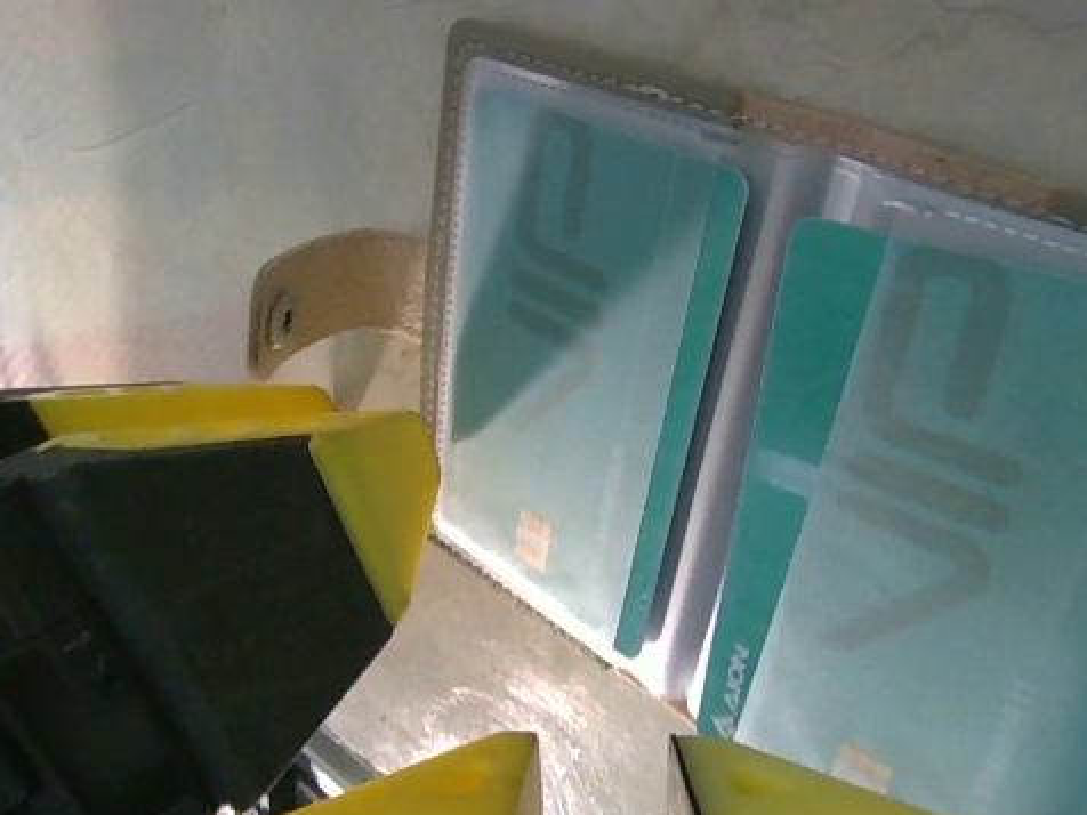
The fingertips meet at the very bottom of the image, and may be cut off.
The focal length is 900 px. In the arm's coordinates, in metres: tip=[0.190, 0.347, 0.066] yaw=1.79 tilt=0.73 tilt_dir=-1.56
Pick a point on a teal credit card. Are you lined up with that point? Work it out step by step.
Teal credit card: at (1005, 460)
Where the gripper would land if lowered straight down: (832, 602)
Error right in the image ≈ 0.021 m
Error up in the image ≈ 0.027 m
Image right, in the arm's axes = (cos(yaw), sin(yaw)) = (cos(1.79), sin(1.79)) = (-0.217, 0.976)
Image up, in the arm's axes = (-sin(yaw), cos(yaw)) = (-0.976, -0.217)
Move = error right × image right + error up × image up = 0.021 × (-0.217, 0.976) + 0.027 × (-0.976, -0.217) = (-0.031, 0.015) m
Target = tip + move = (0.190, 0.347) + (-0.031, 0.015) = (0.159, 0.362) m
Distance to move = √((-0.031)² + 0.015²) = 0.034 m
Lined up (within 0.02 m)? 0.034 ≥ 0.02, so no
